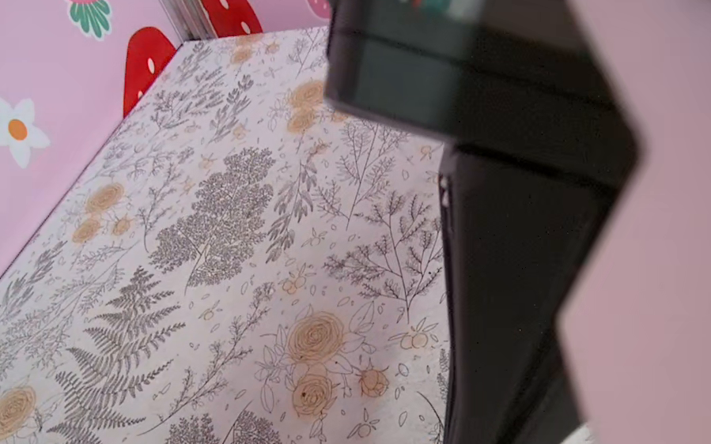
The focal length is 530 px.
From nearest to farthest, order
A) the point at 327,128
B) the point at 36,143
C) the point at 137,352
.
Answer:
the point at 137,352
the point at 327,128
the point at 36,143

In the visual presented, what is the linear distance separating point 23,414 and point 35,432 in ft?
0.074

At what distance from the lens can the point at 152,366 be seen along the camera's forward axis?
0.379 meters

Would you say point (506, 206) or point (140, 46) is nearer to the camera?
point (506, 206)

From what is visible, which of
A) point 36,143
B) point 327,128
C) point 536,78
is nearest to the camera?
point 536,78

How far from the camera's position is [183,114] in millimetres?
610

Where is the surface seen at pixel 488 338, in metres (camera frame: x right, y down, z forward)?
(0.024, 0.020, 0.091)

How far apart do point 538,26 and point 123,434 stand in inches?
14.08

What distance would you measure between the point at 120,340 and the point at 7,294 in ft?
0.509

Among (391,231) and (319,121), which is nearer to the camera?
(391,231)

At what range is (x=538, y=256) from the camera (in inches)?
3.27

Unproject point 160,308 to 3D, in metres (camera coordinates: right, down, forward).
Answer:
(-0.151, 0.066, 0.417)

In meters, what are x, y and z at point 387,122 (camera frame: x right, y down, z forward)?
(0.005, -0.013, 0.082)

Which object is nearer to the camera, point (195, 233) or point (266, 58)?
point (195, 233)

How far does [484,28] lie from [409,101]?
0.014 m

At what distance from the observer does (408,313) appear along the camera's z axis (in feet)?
1.119

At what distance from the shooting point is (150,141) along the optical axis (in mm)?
593

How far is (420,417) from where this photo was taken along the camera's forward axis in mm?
288

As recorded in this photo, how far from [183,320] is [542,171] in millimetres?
365

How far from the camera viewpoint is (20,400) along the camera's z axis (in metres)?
0.395

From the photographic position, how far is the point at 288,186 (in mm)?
471

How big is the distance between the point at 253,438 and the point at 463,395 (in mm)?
249

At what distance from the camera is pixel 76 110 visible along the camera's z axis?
63.3cm
